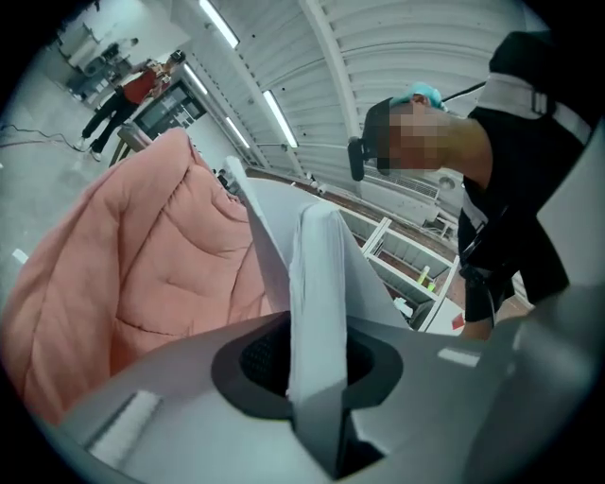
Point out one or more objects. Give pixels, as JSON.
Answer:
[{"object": "seat", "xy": [142, 274]}]

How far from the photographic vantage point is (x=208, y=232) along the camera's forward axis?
41.2cm

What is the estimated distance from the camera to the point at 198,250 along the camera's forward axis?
0.411 m

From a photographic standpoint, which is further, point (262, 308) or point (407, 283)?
point (407, 283)

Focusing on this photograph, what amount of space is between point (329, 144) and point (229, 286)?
3018 mm

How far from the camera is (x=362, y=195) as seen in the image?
2.534m

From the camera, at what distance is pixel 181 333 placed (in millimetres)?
294

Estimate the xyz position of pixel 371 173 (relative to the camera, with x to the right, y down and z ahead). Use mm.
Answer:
(1135, -1108, 2031)

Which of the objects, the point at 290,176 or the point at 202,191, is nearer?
the point at 202,191

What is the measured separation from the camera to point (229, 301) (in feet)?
1.504

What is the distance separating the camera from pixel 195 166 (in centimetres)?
35.5

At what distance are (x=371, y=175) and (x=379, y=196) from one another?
39.9 centimetres

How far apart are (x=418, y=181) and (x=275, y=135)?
11.788 ft

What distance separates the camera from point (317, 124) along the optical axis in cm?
221.8

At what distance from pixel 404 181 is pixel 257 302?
2.324 metres

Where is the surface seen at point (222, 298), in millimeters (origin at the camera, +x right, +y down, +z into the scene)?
(-273, 195, 439)

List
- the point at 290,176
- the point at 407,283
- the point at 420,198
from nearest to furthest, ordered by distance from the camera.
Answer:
the point at 407,283 → the point at 420,198 → the point at 290,176

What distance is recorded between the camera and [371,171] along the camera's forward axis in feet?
6.705
